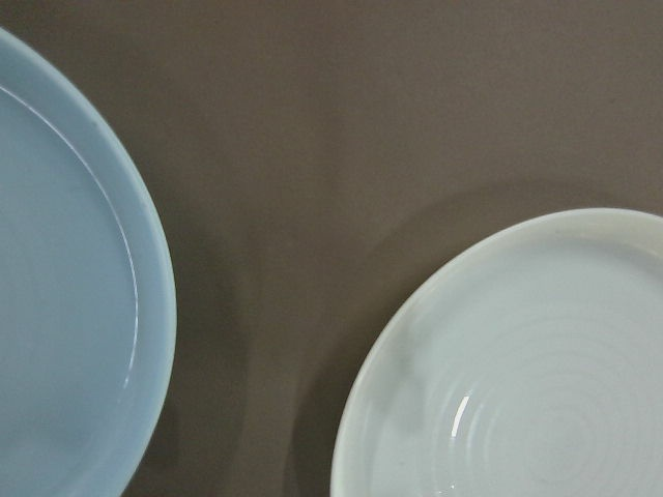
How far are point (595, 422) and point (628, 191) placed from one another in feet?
0.290

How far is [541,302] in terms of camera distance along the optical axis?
171 mm

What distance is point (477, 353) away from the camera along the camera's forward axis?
0.553 ft

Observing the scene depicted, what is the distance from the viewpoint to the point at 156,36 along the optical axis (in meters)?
0.151

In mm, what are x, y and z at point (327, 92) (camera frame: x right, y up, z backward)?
(-1, 55, -162)

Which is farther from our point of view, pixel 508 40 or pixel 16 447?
pixel 508 40

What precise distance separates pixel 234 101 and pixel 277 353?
0.277ft

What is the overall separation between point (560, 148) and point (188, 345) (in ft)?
0.494

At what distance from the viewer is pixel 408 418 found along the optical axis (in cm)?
16.6

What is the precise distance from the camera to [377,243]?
17.0 centimetres

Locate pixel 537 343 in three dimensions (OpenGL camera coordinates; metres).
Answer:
(0.073, -0.030, -0.172)

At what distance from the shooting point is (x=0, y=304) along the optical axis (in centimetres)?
14.2

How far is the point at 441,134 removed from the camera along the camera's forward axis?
17.1cm

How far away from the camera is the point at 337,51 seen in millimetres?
162

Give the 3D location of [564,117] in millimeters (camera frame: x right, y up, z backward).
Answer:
(86, 52, -179)

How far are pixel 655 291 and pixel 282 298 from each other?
136mm

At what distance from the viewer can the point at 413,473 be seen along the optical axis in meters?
0.167

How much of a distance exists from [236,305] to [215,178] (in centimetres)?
4.2

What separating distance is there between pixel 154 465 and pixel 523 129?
0.569ft

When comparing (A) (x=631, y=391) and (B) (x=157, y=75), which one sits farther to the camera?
(A) (x=631, y=391)

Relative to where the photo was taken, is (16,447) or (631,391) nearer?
(16,447)
